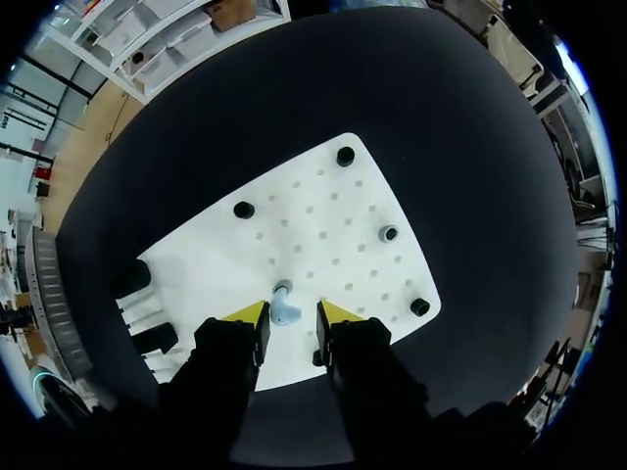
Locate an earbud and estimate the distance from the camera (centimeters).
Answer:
(285,306), 10.8 centimeters

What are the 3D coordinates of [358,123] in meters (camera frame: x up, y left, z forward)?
(0.084, -0.046, 0.147)

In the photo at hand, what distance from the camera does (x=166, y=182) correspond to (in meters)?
0.163

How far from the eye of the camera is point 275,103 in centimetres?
15.6

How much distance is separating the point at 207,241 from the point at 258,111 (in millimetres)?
118

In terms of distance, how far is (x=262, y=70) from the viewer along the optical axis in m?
0.161

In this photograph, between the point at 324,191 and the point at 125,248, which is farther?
the point at 125,248

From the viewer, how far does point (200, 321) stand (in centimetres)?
14.5

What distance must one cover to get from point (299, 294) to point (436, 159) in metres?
0.154

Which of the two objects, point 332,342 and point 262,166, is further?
point 262,166

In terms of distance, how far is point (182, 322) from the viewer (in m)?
0.146

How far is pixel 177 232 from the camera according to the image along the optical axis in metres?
0.152

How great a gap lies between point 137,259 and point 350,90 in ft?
0.795

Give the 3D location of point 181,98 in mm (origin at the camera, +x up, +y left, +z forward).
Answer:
(147, 134, 171)

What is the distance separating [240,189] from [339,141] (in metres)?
0.082

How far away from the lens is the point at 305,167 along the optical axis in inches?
5.66

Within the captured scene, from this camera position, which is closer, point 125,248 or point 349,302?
point 349,302

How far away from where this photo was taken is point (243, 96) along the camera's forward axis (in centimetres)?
16.0
